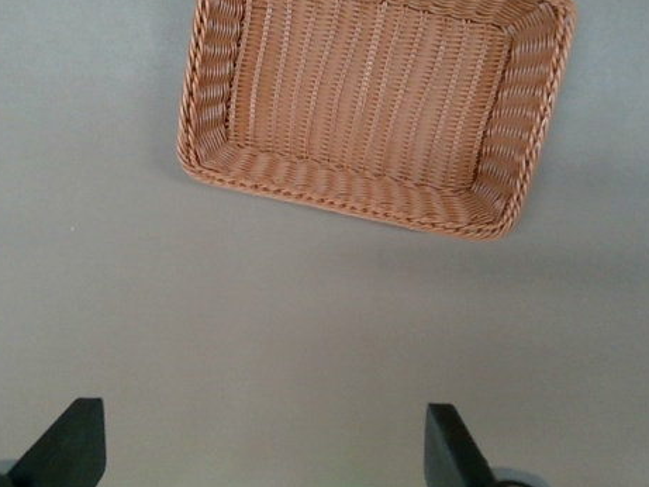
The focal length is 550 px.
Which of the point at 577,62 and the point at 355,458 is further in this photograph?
the point at 355,458

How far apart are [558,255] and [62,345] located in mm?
588

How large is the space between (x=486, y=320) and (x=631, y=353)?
178 millimetres

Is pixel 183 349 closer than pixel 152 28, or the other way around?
pixel 152 28

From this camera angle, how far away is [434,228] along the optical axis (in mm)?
555

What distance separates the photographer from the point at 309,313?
638 mm

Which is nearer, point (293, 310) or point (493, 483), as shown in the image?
point (493, 483)

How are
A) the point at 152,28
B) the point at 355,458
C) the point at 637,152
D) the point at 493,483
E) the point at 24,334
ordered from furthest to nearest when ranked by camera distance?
the point at 355,458 → the point at 24,334 → the point at 637,152 → the point at 152,28 → the point at 493,483

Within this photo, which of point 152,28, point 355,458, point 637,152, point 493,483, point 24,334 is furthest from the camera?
point 355,458

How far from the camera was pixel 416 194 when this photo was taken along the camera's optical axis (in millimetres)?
585

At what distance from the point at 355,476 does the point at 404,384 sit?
14.1cm

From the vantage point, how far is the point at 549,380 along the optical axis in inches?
26.19

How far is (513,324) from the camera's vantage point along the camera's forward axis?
2.116ft

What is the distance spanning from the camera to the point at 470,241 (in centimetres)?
61.7

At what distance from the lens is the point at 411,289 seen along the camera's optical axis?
2.071ft

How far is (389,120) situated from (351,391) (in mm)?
324

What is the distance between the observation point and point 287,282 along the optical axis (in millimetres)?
627

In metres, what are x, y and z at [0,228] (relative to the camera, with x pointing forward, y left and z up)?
(0.604, 0.370, 0.017)

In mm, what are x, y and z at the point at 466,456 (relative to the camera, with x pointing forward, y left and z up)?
(122, -31, -47)

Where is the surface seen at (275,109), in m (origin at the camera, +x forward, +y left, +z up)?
(0.574, 0.053, 0.143)

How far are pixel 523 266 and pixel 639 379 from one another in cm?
20.7

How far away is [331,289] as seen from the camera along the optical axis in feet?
2.067

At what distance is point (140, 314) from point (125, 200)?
13.7 cm
